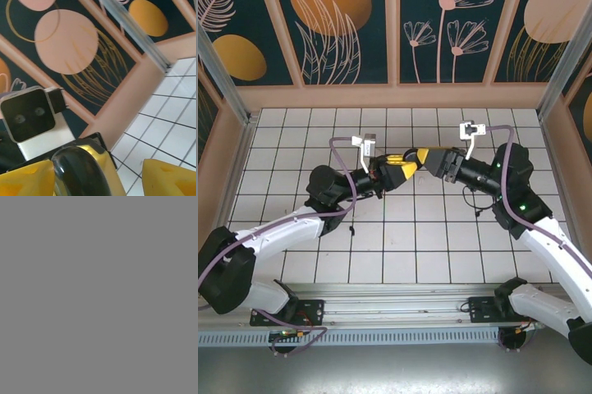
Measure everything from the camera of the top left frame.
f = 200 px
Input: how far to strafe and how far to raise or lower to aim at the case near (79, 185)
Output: Shift 0.3 in left and 0.1 in down.
